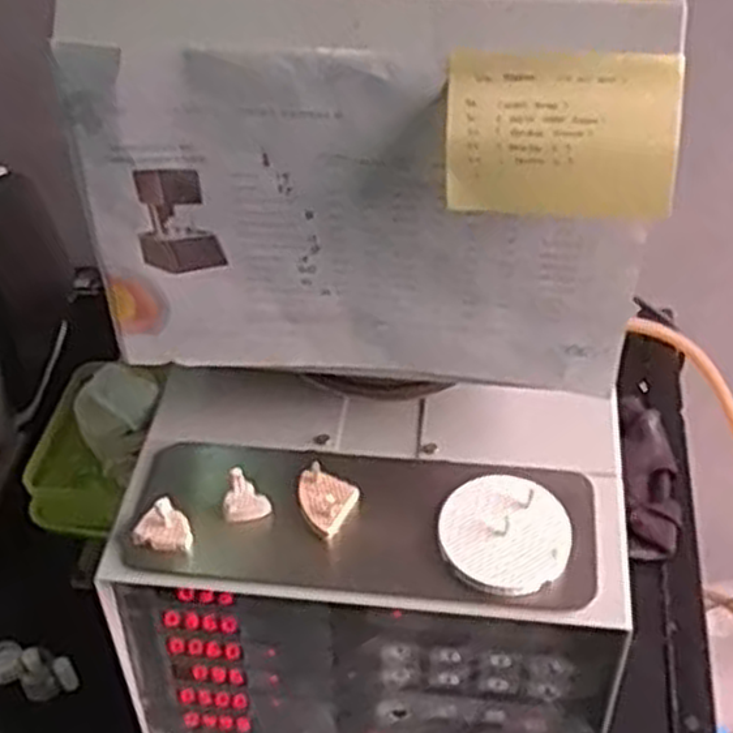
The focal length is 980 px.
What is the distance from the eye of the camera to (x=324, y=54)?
0.444 meters

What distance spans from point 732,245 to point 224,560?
74.1cm

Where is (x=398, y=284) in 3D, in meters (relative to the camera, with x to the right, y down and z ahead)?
(0.017, -0.045, 0.536)

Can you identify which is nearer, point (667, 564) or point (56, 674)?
point (56, 674)

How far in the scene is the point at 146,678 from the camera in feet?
2.258

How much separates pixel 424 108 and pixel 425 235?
3.01 inches

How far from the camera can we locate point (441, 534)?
23.47 inches

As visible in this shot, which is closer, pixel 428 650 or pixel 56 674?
pixel 428 650

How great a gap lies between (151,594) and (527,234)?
33.2 cm

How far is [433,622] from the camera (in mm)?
611

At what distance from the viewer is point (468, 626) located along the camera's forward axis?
611 millimetres

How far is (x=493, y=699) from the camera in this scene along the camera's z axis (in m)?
0.654

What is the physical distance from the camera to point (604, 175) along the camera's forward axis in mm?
438

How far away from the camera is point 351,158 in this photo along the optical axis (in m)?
0.478

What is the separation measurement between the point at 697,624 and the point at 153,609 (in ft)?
1.459

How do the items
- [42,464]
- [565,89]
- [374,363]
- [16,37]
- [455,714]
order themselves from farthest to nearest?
[16,37] → [42,464] → [455,714] → [374,363] → [565,89]

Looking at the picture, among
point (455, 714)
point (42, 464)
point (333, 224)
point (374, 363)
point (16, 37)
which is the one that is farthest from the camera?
point (16, 37)

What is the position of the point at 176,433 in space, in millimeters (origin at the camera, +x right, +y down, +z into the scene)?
(-131, 46, 680)

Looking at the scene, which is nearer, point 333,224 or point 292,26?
point 292,26

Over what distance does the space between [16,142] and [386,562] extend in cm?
69.0

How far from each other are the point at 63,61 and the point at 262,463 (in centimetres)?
29.2

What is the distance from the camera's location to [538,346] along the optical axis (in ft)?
1.815

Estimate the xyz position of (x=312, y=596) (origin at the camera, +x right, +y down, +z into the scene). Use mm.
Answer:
(-33, 138, 597)
